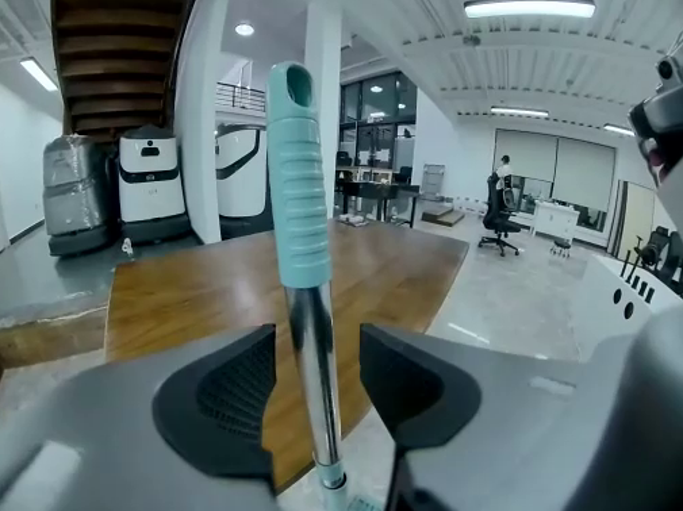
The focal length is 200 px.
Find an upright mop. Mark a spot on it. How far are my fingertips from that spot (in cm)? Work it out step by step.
Where the fingertips would meet: at (334, 322), depth: about 11.0 cm
Upright mop: at (299, 193), depth: about 7.7 cm
Forward = object depth - fingertip depth = 7.7 - 11.0 = -3.3 cm
Right of the fingertips: about -1.6 cm
Down from the fingertips: about -6.7 cm
Distance = sqrt(forward^2 + right^2 + down^2) = sqrt((-3.3)^2 + (-1.6)^2 + (-6.7)^2) = 7.6 cm
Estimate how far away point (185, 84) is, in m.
1.521
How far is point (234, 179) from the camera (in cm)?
163.6
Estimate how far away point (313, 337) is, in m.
0.087
